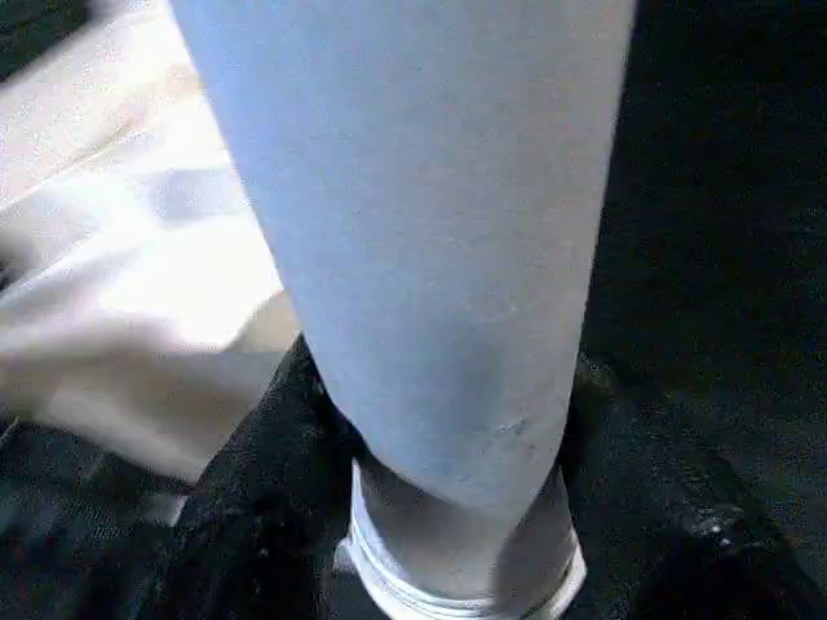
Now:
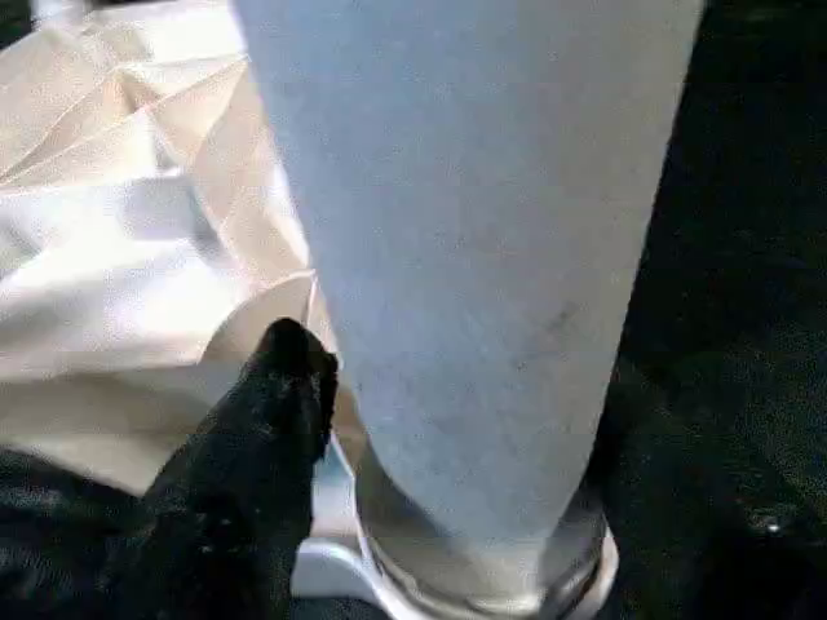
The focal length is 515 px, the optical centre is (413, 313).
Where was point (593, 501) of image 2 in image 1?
on the gripper
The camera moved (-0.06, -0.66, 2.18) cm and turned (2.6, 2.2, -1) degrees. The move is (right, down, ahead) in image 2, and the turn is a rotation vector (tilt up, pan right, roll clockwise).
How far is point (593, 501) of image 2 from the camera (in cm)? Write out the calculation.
In image 1: it moves with the camera, so can't triangulate
Depth by eye ≈ 8.8 cm
